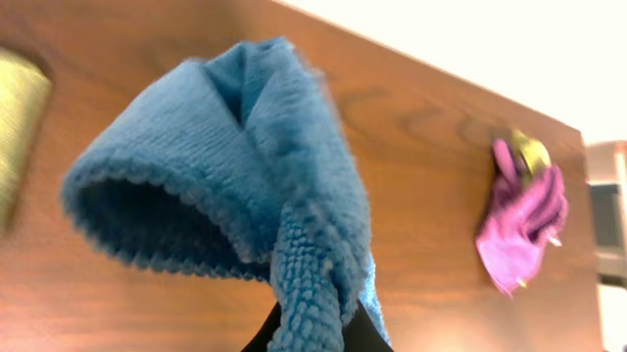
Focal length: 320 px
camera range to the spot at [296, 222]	8.2 cm
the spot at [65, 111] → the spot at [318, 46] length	25.5 cm
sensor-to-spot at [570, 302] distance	66.1 cm
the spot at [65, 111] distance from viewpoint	23.0 cm
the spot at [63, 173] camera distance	22.5 cm
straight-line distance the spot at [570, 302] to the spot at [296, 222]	83.1 cm
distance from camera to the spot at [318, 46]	36.9 cm
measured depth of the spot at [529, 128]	65.2 cm
